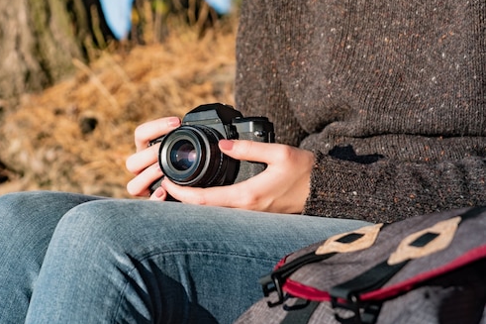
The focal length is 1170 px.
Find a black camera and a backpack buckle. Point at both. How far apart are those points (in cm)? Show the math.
Black camera: at (204, 151), depth ≈ 114.1 cm
Backpack buckle: at (357, 311), depth ≈ 87.9 cm
Difference across the image ≈ 16.4 cm
Depth difference = 114.1 - 87.9 = 26.2 cm
Distance = √(difference across the image² + depth difference²) = √(16.4² + 26.2²) = 30.9 cm
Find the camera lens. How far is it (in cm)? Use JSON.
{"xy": [194, 157], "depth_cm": 115.1}
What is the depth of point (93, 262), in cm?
96.7
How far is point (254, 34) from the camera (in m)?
1.44
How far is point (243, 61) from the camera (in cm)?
145.4
